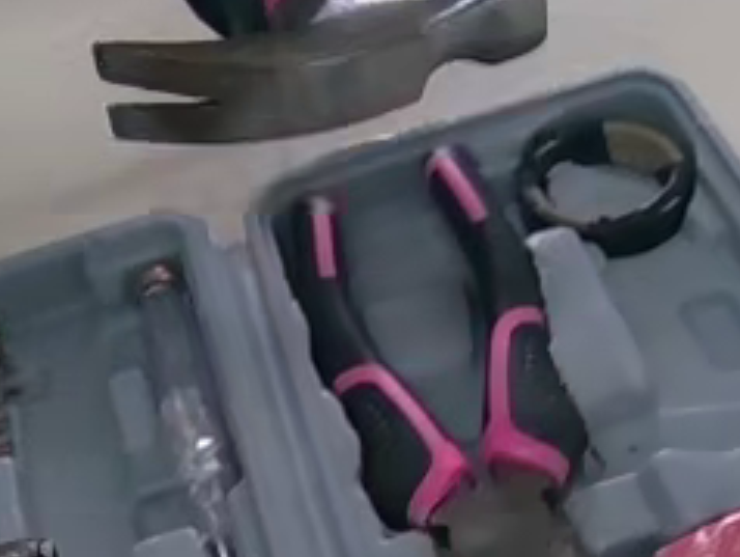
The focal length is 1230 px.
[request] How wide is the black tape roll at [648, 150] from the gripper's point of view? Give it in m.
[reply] Somewhere near 0.043 meters.
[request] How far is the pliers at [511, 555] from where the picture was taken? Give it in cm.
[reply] Approximately 24.7 centimeters.
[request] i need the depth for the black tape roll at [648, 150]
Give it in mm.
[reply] Roughly 313 millimeters.
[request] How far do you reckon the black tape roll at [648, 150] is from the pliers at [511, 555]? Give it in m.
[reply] Around 0.126 meters, point to point.
